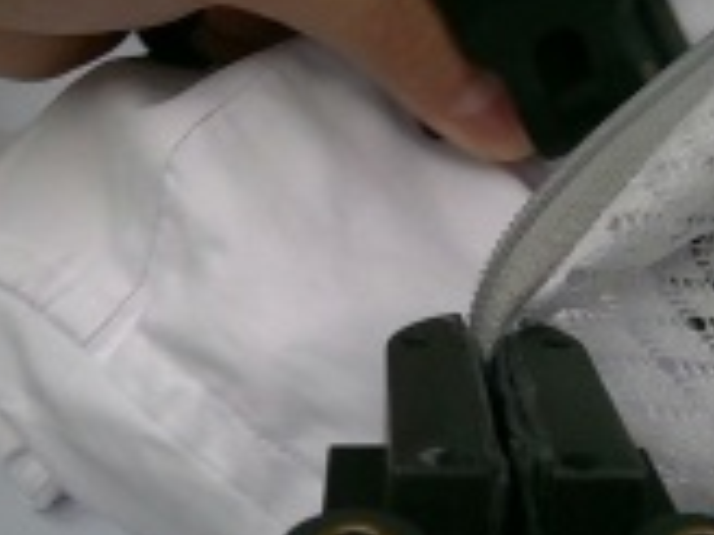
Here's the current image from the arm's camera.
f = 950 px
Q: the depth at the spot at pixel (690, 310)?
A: About 12.4cm.
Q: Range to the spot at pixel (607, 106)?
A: About 12.7cm.
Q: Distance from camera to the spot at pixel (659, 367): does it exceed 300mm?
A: No.
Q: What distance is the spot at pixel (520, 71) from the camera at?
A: About 13.8cm.
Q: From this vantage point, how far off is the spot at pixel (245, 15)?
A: About 17.6cm.
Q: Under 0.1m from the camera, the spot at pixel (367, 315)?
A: No.
